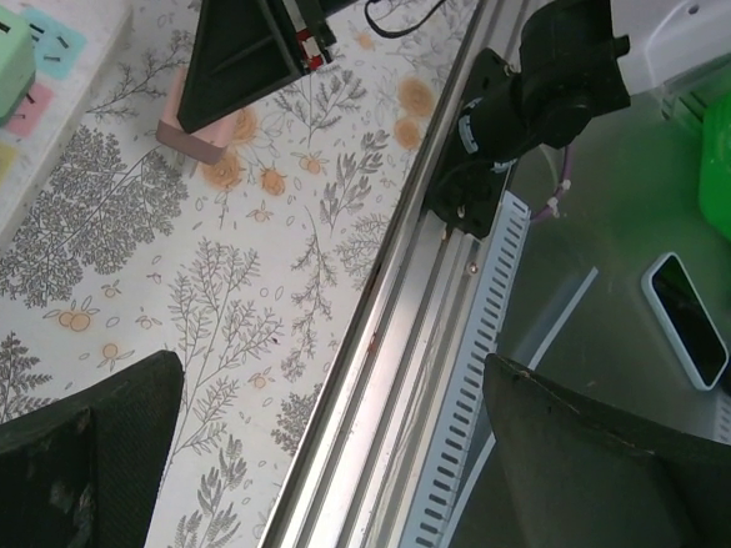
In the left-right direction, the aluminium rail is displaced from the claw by 62 mm right.
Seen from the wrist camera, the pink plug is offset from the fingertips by 87 mm left.
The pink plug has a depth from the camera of 295 mm.
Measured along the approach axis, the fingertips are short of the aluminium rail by 159 mm.
